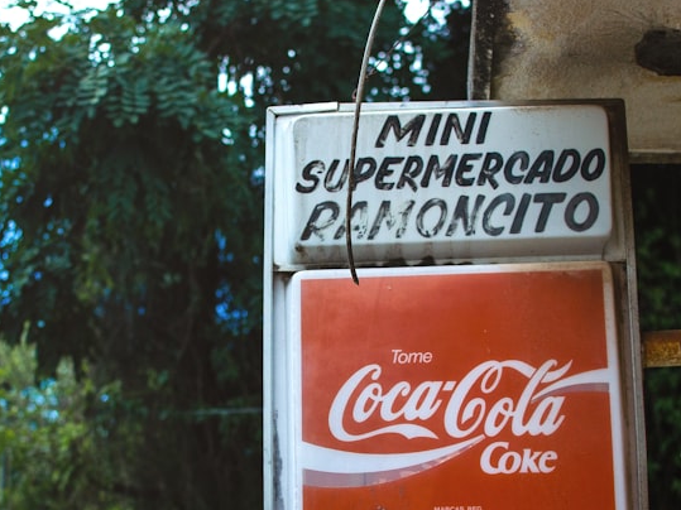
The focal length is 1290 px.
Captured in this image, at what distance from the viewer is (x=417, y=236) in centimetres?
300

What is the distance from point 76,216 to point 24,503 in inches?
92.5

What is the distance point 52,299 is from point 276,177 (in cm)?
571

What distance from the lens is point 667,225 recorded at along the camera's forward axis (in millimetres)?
8614

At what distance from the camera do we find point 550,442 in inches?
112

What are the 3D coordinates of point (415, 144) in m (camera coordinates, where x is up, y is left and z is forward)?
(0.26, -0.18, 3.08)

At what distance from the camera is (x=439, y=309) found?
292 cm

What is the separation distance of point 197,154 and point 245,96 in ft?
3.04

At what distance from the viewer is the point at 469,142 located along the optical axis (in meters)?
3.07

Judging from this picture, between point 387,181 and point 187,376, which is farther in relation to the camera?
point 187,376

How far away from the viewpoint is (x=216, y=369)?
8955 mm

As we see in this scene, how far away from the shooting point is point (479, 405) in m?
2.85

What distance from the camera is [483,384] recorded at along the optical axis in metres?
2.87

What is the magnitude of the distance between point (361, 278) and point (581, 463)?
2.09 feet

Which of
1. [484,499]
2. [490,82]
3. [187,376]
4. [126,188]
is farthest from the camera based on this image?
[187,376]

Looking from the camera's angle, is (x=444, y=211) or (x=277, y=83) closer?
(x=444, y=211)

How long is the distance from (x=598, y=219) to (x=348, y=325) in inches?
24.6

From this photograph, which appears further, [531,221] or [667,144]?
[667,144]

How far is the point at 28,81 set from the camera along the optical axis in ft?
25.0

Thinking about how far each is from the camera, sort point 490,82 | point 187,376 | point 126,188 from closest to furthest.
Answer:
point 490,82 < point 126,188 < point 187,376

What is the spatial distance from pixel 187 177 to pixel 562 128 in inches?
203

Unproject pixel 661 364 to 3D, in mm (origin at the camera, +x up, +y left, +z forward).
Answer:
(-259, -757, 3087)

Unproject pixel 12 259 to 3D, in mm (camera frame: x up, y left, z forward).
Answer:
(-29, 2233, 8633)
